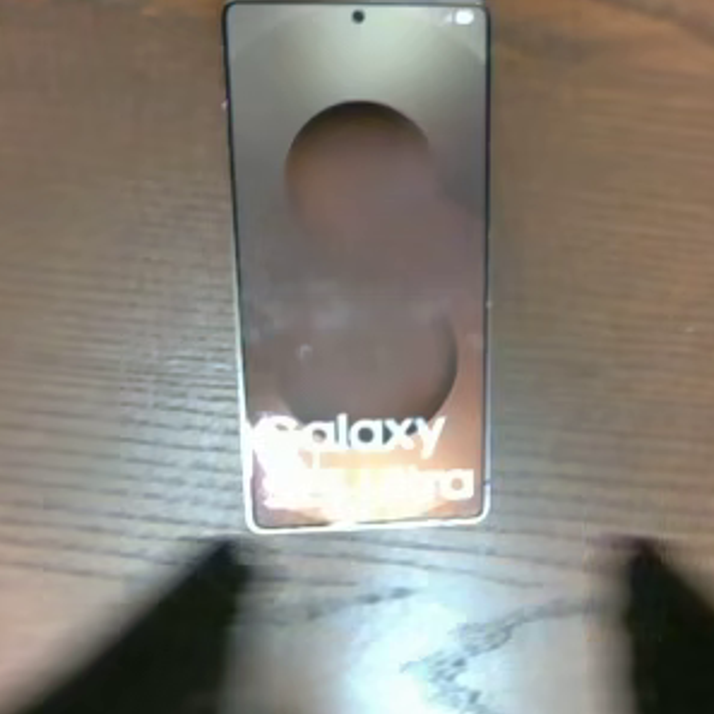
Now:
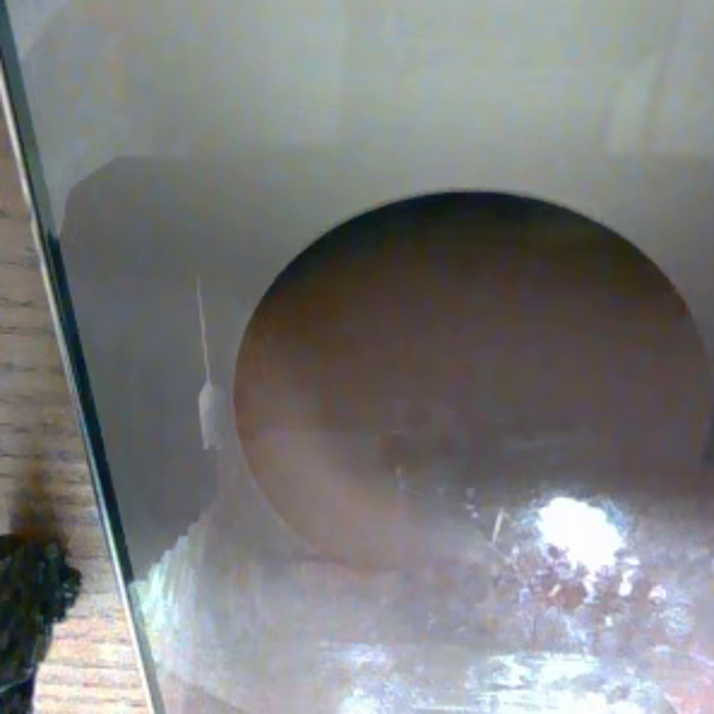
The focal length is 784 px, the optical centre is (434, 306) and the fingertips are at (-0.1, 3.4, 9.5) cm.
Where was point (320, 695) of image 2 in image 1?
[308, 308]
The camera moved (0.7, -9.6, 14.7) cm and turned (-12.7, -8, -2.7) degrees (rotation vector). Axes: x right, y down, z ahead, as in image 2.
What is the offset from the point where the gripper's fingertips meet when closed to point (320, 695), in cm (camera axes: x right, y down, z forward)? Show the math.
Same point in image 1: (308, 308)
Lens distortion: small
Corrected for the turn = (308, 308) rotated by (12.7, 8, 2.7) degrees = (421, 129)
Shift in y = 129 - 695 = -566 px
Pixels from centre = 129 - 306 = -177 px
Depth = (focal length · move down - pixels from centre · move ahead) / shift = (784 · (-9.6) - (-177) · 14.7) / (-566) = (-7526.4 - (-2601.9)) / (-566) = -4924.5 / (-566) = 8.7 cm
Right of the camera = (x - centre x) · depth / focal length = (320 - 434) · 8.7 / 784 = -1.3 cm
Down from the camera = (y - centre y) · depth / focal length = (695 - 306) · 8.7 / 784 = 4.3 cm
From the fingertips = (right, down, depth) - fingertips = (-1.3, 4.3, 8.7) - (-0.1, 3.4, 9.5) = (-1.2, 0.9, -0.8) cm
Would closing now pinch that exact spot? yes
